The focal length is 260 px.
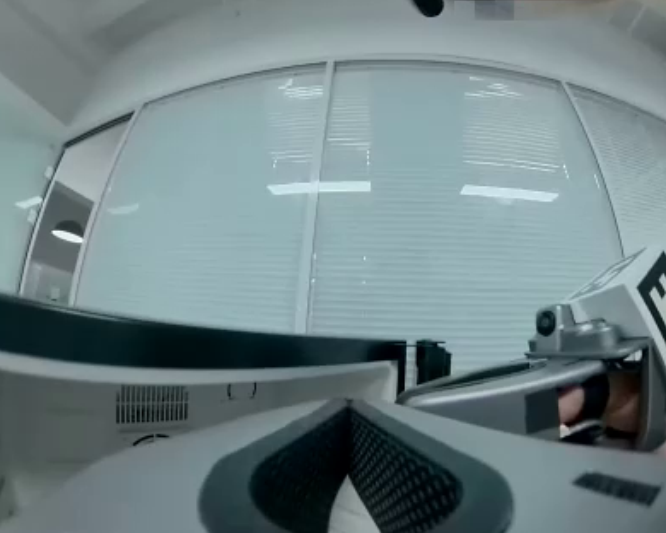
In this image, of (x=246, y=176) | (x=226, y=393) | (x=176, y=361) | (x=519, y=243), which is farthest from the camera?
(x=246, y=176)

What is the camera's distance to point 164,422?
250 mm

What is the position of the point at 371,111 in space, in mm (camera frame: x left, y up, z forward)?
(-132, 559, 851)

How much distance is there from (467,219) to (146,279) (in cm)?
106.3

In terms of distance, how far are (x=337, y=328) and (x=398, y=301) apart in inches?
7.10

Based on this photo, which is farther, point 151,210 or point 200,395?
point 151,210

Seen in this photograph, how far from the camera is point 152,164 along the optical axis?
92.9cm

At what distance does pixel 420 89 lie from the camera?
86.0 centimetres

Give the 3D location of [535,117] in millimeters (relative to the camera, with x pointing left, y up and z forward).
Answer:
(-789, 609, 780)

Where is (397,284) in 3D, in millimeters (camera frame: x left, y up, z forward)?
(-173, -48, 683)

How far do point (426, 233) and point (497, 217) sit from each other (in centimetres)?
23.9

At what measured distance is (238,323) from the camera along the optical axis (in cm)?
71.1

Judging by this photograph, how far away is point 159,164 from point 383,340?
3.689 ft

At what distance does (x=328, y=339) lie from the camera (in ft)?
0.65

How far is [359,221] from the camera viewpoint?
744mm

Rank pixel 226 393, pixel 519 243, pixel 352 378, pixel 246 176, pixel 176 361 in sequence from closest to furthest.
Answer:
pixel 176 361, pixel 352 378, pixel 226 393, pixel 519 243, pixel 246 176

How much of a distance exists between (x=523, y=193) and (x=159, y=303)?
1.24 meters

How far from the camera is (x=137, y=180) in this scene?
920 mm

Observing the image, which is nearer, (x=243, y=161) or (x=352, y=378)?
(x=352, y=378)

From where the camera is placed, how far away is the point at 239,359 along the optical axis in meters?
0.14

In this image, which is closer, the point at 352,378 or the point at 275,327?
the point at 352,378

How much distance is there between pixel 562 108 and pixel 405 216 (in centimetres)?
94.3

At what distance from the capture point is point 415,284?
0.68 meters
